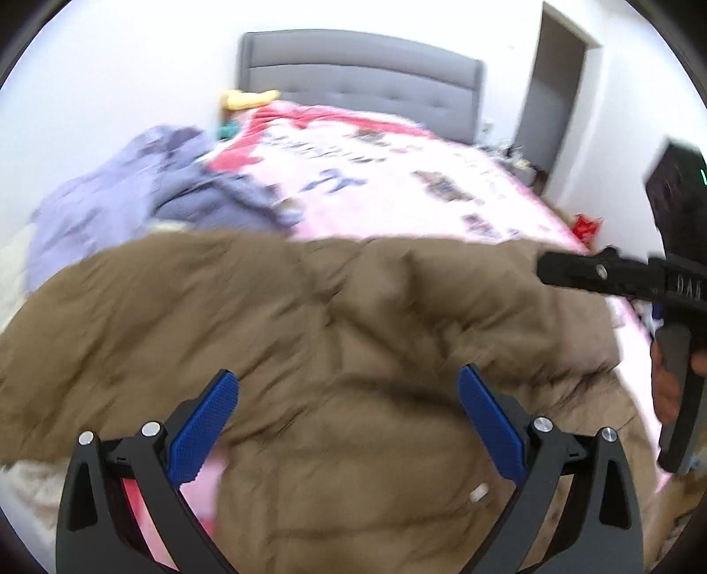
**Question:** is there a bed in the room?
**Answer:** yes, there is

**Question:** Let me know the depth of the grey headboard @ (354, 66). Give it in cm. Number only.
**Answer:** 115.4

**Question:** Is it the case that the pink patterned bedspread @ (398, 177) is closer to the camera than the spot at (468, 104)? Reply YES or NO.
**Answer:** YES

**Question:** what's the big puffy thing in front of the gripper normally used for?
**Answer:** keeping warm when worn

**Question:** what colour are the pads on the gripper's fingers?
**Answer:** blue

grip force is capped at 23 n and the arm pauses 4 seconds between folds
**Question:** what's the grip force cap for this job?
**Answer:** 23 n

**Question:** Tell me the distance between the grey headboard @ (354, 66) and the spot at (134, 201). Give it in cm. Number only.
**Answer:** 158.5

